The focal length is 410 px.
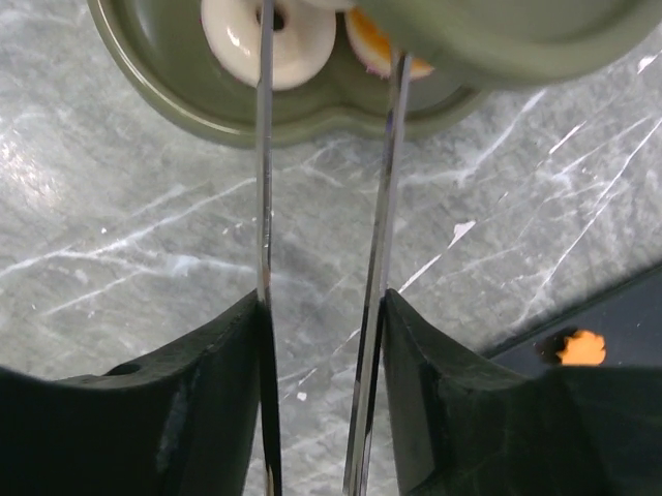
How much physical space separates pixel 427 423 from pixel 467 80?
3.68 inches

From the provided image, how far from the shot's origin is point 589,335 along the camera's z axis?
32.2cm

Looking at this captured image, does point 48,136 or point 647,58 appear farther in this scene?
point 647,58

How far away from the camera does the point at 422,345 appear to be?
0.090 meters

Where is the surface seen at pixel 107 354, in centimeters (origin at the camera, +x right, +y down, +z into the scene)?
(-13.9, 6.6, 24.2)

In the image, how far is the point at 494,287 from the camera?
1.009 feet

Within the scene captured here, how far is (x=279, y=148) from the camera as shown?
24.8cm

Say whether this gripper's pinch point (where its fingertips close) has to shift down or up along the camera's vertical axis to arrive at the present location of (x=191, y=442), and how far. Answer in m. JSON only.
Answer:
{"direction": "down", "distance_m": 0.017}

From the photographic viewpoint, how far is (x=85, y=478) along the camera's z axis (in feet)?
0.162

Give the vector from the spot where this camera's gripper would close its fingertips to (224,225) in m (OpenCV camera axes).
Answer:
(-0.064, -0.031, 0.099)

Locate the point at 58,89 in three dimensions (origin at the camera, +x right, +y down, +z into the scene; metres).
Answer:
(-0.149, -0.083, 0.213)

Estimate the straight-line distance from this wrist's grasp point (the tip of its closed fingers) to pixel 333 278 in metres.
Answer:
0.123

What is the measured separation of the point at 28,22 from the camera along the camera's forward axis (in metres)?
0.205

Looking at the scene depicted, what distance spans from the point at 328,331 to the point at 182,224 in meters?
0.117

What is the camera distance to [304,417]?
284 mm

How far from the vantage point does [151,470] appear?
0.208ft

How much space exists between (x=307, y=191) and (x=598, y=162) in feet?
0.755

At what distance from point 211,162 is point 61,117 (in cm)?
8.0

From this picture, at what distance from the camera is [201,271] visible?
249 mm

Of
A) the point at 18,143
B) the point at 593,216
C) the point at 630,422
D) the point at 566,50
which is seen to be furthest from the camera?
the point at 593,216

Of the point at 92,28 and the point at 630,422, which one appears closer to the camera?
the point at 630,422

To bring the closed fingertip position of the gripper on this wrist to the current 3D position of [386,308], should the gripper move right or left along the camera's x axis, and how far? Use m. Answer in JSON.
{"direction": "right", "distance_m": 0.020}

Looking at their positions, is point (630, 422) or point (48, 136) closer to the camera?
point (630, 422)

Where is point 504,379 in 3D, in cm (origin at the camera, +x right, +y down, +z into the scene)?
(2.8, 2.2, 6.8)

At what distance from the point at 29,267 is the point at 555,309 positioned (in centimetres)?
36.4

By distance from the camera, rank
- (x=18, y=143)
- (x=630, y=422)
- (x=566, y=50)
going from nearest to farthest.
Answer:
(x=630, y=422), (x=566, y=50), (x=18, y=143)

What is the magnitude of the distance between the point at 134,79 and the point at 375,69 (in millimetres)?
132
